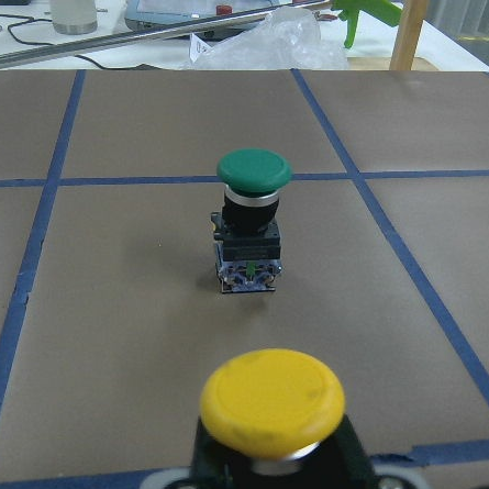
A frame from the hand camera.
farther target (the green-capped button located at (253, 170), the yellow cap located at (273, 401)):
The green-capped button.
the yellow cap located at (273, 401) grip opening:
38 mm.
